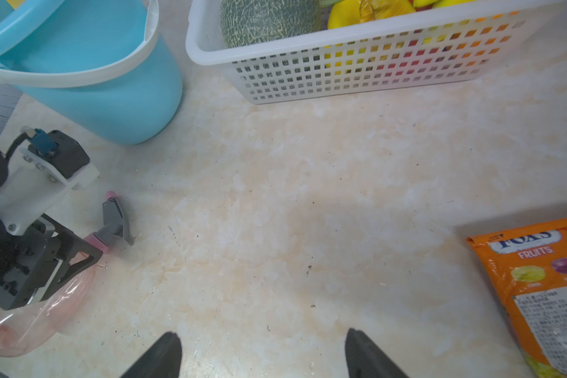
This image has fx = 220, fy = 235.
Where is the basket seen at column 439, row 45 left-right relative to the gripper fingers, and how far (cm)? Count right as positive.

15.5

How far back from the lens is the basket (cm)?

19.6

